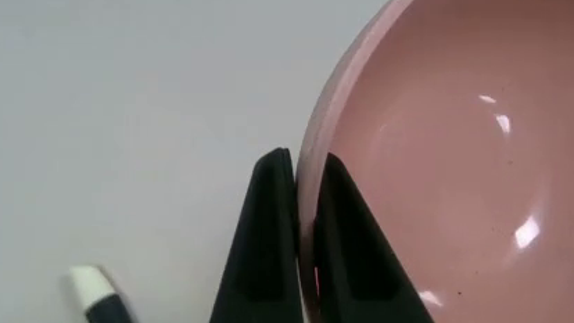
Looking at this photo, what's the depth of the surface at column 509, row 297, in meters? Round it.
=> 0.15
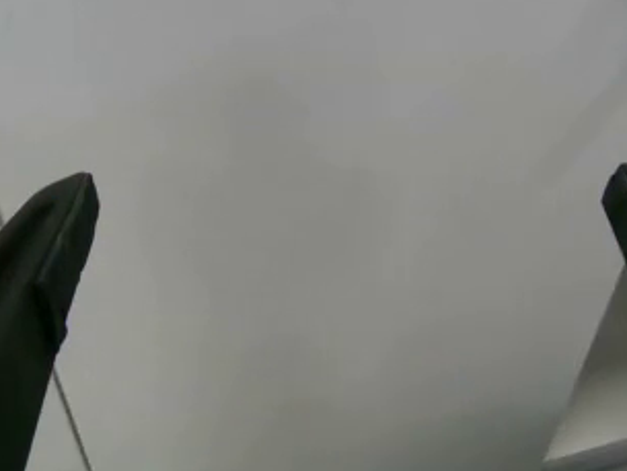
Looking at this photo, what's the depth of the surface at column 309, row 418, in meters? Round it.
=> 0.49
